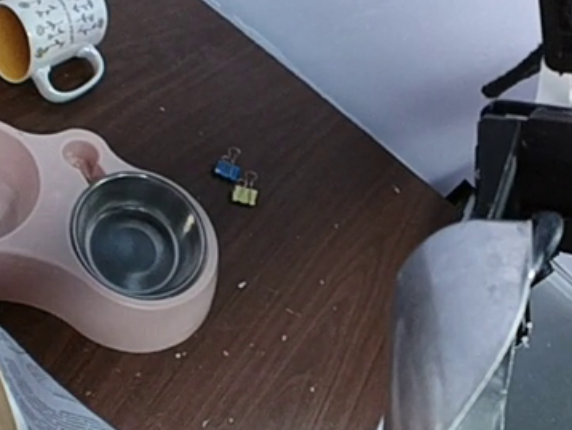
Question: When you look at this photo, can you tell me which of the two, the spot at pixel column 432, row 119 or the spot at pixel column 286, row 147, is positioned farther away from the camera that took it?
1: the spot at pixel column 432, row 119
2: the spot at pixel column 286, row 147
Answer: 1: the spot at pixel column 432, row 119

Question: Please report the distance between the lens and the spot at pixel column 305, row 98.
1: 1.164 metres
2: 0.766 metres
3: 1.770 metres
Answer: 2: 0.766 metres

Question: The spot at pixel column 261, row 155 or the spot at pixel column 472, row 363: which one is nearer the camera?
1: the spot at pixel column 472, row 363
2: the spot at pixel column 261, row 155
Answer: 1: the spot at pixel column 472, row 363

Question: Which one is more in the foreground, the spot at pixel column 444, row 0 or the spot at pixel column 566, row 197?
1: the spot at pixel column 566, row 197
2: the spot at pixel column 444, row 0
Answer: 1: the spot at pixel column 566, row 197

